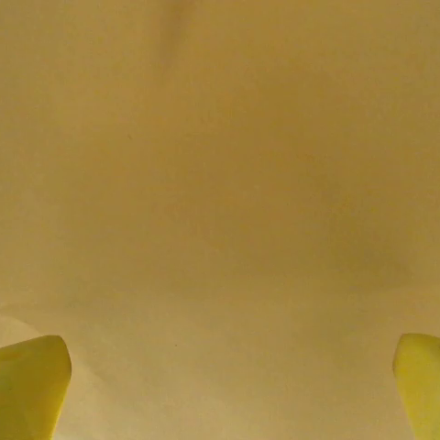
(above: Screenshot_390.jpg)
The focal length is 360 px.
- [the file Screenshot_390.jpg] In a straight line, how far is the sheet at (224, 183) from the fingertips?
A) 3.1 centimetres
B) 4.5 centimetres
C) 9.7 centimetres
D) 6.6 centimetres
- B
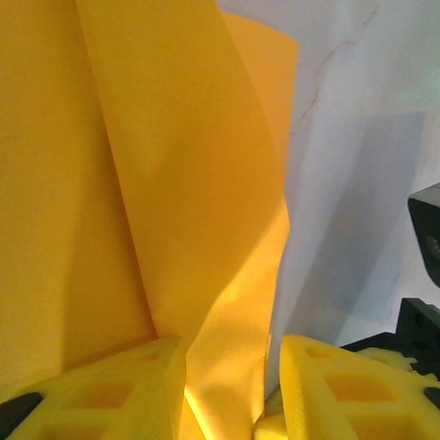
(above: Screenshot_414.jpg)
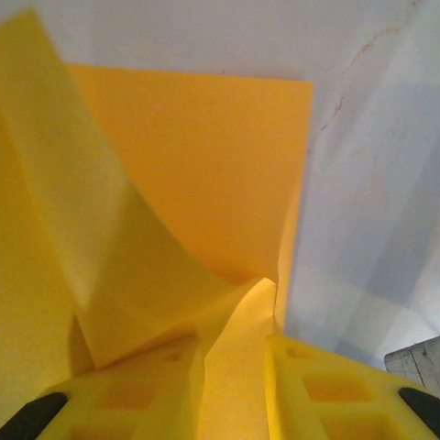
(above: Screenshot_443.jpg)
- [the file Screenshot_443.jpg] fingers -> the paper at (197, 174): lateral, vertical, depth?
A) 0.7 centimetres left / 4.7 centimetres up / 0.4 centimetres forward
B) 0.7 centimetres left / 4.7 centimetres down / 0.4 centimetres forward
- A
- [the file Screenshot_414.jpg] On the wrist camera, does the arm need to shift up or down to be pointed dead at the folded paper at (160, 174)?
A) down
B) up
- B
